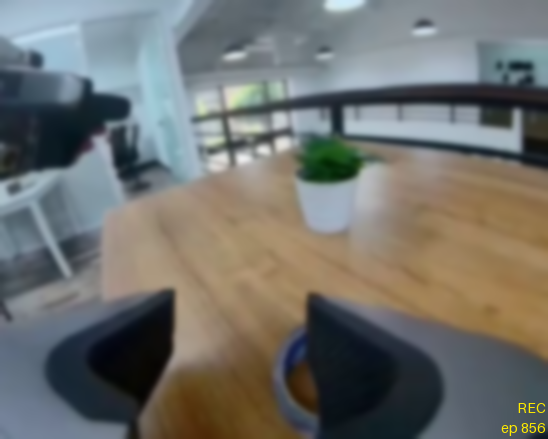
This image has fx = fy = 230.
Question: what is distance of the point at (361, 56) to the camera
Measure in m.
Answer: 5.37 m.

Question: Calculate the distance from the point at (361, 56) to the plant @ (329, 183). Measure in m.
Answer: 7.15 m.

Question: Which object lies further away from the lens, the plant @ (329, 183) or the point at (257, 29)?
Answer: The point at (257, 29).

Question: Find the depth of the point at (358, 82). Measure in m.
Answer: 5.87 m.

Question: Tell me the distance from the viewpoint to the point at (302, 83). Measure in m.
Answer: 6.45 m.

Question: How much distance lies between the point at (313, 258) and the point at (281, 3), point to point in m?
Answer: 6.07 m.

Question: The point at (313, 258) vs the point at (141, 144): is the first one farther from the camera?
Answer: No.

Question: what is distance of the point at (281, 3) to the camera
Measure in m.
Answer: 3.88 m.

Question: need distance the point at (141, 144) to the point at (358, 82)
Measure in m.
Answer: 6.25 m.

